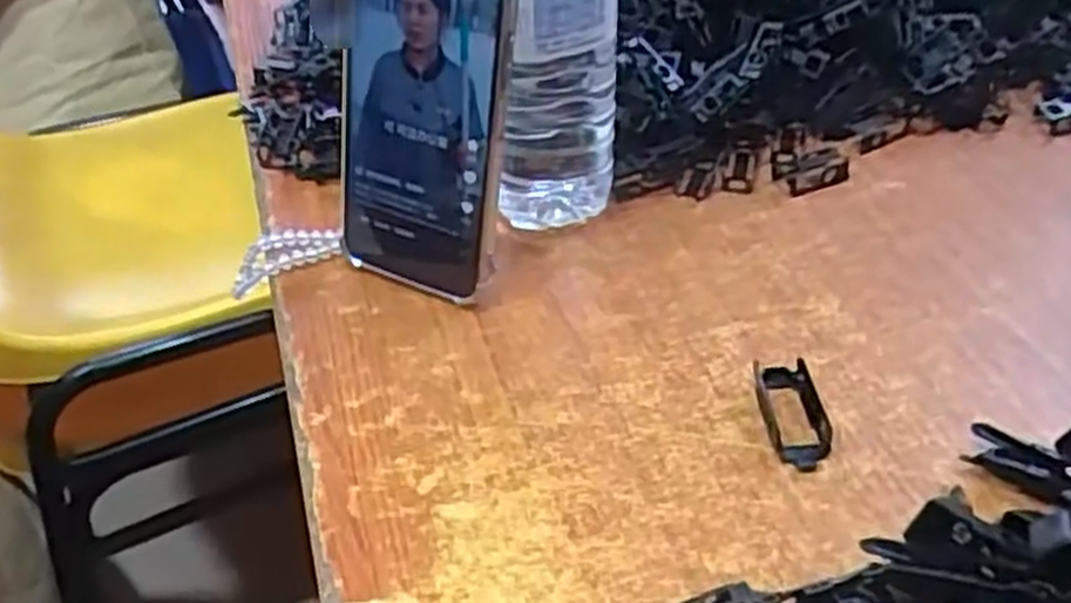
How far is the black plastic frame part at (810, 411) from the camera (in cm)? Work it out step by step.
Edge pixels: (772, 364), (815, 470)
Actual size ≈ 4.8 cm
Size in pixels = sqrt((815 - 772)^2 + (470 - 364)^2) = 114 px
Focal length ≈ 940 px
Depth = focal length * actual size / size in pixels = 940 * 4.8 / 114 = 39.6 cm
